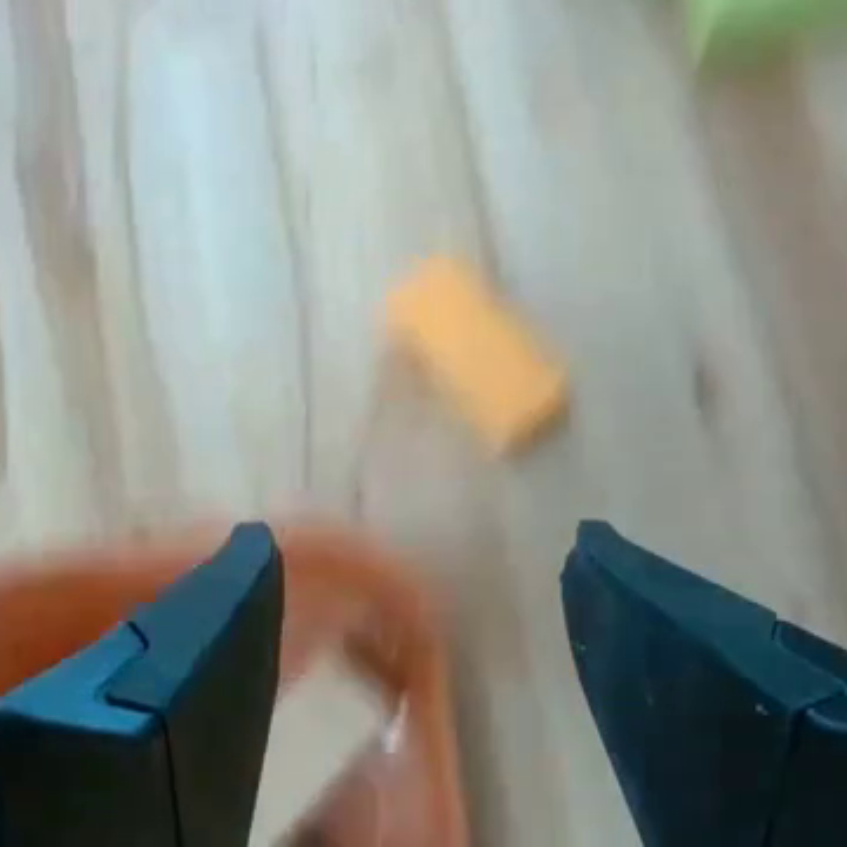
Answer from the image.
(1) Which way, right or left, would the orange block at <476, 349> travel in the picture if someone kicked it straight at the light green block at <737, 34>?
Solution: right
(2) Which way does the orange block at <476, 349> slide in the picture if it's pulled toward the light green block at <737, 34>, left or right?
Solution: right
